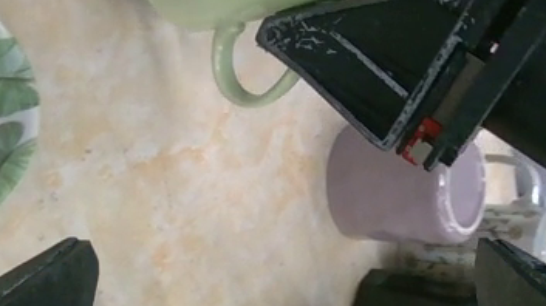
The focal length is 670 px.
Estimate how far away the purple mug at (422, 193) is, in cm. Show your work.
True span: about 11.1 cm
Endpoints: (326, 178), (482, 203)
Span in the image = sqrt((482 - 326)^2 + (203 - 178)^2) = 158 px
Distance from the camera = focal length * true span / span in the image = 670 * 11.1 / 158 = 47.1 cm
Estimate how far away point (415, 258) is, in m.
0.552
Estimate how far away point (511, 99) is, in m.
0.240
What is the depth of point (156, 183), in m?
0.355
